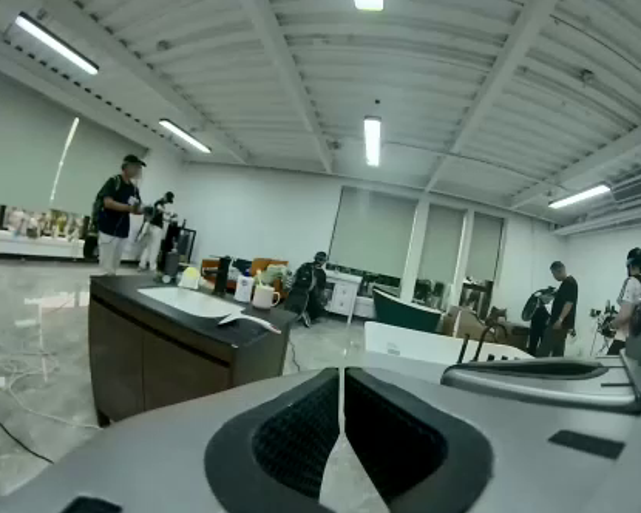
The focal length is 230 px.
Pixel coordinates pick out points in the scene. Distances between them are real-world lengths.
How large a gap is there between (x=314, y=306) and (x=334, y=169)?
267.0cm

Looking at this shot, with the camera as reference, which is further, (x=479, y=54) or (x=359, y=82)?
(x=359, y=82)

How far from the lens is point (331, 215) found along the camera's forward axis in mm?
4467

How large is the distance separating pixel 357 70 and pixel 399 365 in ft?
8.47

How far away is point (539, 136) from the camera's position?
186.8 cm

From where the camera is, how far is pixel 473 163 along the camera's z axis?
2.99 meters

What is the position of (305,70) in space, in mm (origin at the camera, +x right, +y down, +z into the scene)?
(-192, -1955, 2063)

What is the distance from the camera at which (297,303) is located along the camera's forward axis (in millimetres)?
3299

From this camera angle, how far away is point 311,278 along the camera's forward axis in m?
3.31

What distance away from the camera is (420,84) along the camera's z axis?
1.88 meters

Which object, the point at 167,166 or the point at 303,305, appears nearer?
the point at 303,305

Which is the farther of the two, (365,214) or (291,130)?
(365,214)

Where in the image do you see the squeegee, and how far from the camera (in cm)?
[243,317], 74.7 cm

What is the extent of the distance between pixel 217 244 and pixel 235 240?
17.80 inches

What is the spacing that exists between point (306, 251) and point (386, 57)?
3428 mm

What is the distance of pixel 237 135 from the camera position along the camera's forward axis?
389.4cm

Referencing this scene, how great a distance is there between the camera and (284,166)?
15.044 feet

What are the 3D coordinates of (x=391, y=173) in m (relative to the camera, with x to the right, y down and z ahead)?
(1.362, -1.610, 4.226)
